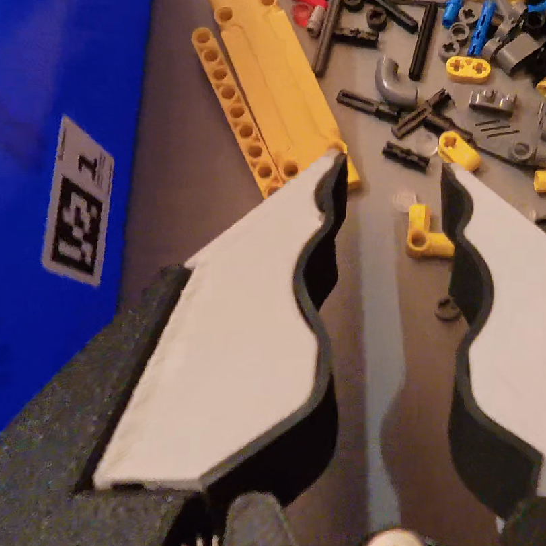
Would you say pixel (368, 321) or pixel (283, 368) is farther from the camera? -> pixel (368, 321)
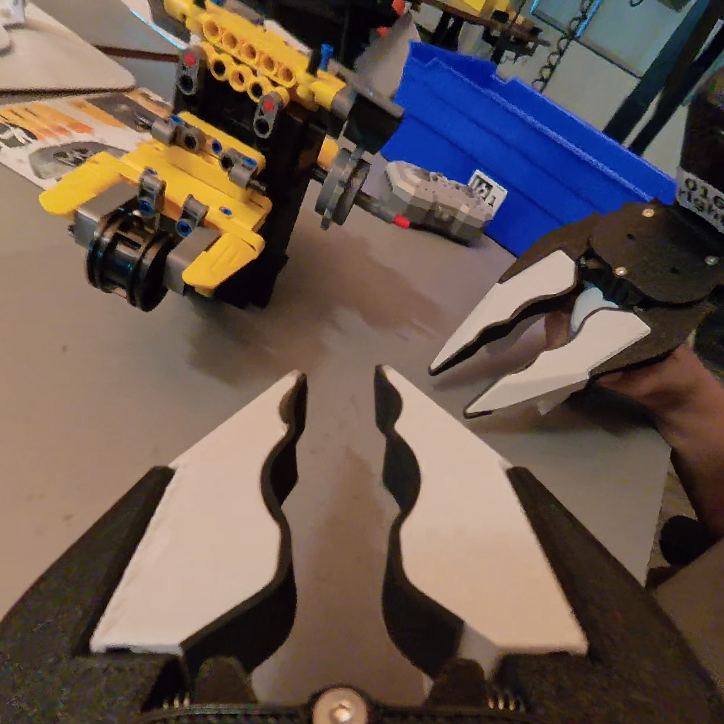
Would you say pixel (251, 532) or pixel (31, 415) is farther from the camera? -> pixel (31, 415)
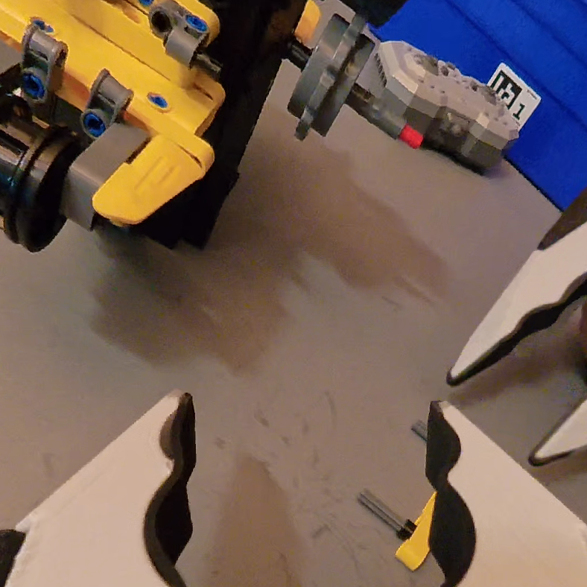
Would you say pixel (485, 289) or pixel (504, 57) is farther from the camera? -> pixel (504, 57)
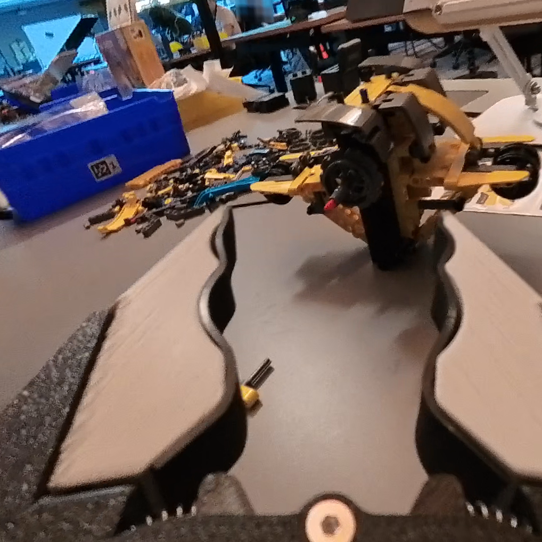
Would you say pixel (56, 449) or pixel (240, 355) is farther from the camera? -> pixel (240, 355)
